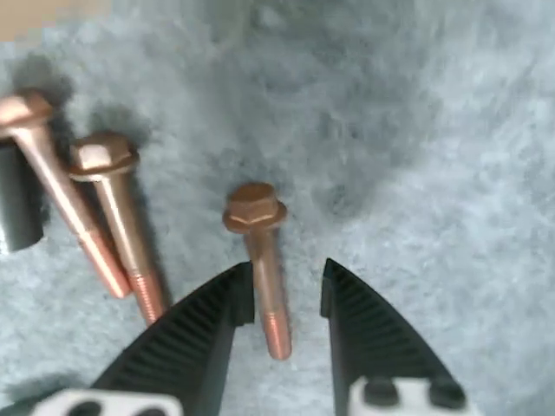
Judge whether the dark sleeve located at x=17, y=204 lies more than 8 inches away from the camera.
No
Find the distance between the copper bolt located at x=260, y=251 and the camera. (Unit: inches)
5.1 inches
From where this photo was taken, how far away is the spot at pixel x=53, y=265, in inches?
5.7 inches
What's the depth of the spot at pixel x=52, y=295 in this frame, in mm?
149 millimeters
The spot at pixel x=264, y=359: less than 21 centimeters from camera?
Yes
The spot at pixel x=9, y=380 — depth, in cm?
16.9 centimeters
